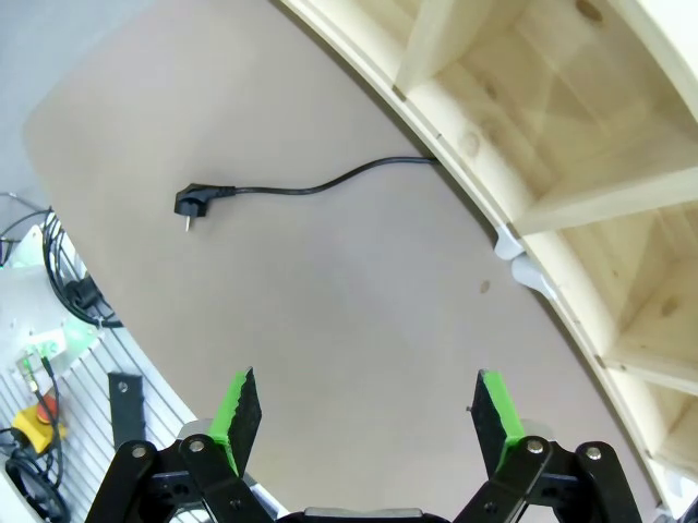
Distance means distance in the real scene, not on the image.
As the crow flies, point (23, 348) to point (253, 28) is 0.571 m.
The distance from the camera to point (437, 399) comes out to 0.435 m.
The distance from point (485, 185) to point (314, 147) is 0.195 m.
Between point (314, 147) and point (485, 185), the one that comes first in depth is point (485, 185).
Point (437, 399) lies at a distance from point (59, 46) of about 0.753 m.
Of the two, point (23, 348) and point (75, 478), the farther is point (75, 478).
